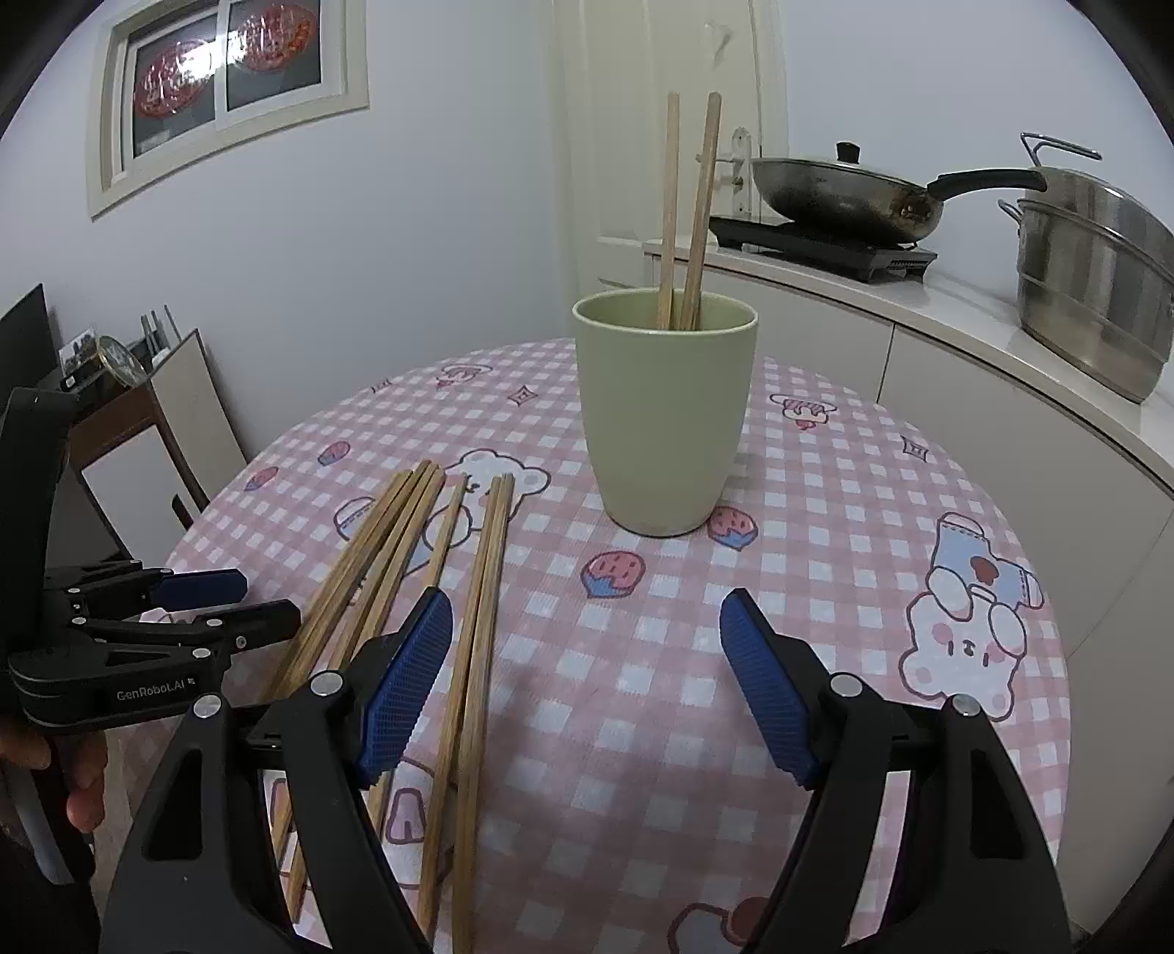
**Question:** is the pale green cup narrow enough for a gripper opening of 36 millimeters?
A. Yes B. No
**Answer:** B

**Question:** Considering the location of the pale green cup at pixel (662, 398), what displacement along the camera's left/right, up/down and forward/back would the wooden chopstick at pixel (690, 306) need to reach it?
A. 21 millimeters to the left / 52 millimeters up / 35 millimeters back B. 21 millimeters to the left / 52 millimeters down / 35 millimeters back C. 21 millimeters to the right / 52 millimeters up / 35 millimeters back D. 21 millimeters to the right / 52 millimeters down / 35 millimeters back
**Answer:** B

